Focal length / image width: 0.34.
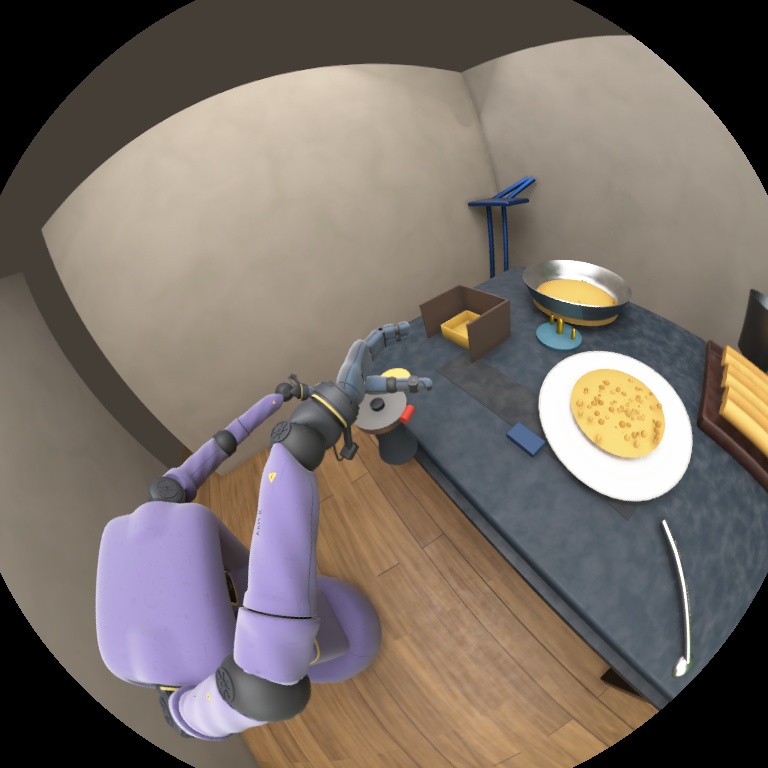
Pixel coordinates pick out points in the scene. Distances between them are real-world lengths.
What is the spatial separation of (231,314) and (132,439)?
1370mm

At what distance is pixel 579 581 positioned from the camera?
27.1 centimetres

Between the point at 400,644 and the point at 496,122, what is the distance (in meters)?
3.419

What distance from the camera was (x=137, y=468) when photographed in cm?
122.3

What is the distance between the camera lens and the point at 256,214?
111.3 cm

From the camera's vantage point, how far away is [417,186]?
1.448 metres

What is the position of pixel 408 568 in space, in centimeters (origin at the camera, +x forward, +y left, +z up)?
(99.4, -11.5, -86.7)

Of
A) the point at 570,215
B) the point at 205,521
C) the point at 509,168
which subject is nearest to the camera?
the point at 205,521

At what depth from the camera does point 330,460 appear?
5.319ft

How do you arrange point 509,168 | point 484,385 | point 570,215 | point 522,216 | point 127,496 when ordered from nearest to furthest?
1. point 484,385
2. point 127,496
3. point 570,215
4. point 509,168
5. point 522,216

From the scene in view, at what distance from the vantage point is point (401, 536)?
1128 millimetres

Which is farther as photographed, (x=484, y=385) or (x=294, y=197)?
(x=294, y=197)

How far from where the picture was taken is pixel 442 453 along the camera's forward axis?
590 mm

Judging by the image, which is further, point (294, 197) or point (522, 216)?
point (522, 216)

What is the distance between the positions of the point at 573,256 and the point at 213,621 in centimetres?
263.6

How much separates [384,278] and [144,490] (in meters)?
2.371

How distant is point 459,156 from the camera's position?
4.676 ft

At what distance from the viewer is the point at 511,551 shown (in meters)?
0.408

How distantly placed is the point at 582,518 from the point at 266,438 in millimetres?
1994

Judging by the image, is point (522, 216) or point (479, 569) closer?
point (479, 569)

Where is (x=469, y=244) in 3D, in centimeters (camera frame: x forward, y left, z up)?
(189.4, -72.8, 118.8)

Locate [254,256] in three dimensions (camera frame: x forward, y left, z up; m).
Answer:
(1.233, 0.747, 0.736)

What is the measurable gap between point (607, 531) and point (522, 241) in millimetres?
2395
